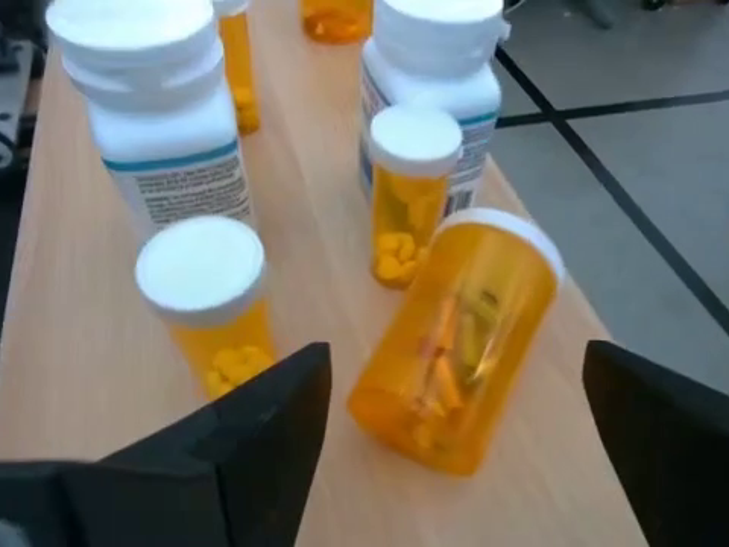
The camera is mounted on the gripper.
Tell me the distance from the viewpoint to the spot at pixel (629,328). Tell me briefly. Its depth is about 131.0 centimeters.
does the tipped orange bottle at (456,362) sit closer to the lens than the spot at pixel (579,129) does Yes
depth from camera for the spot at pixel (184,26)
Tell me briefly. Roughly 12.5 centimeters.
